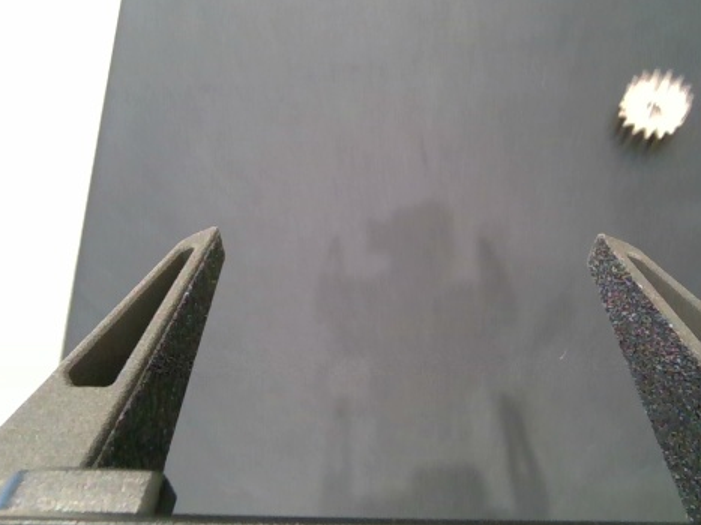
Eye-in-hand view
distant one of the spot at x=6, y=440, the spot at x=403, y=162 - the spot at x=403, y=162
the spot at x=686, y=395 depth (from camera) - 8.5 cm
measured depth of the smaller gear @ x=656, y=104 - 32.1 cm
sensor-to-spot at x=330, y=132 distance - 38.6 cm
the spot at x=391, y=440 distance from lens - 30.1 cm
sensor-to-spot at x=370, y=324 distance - 32.8 cm
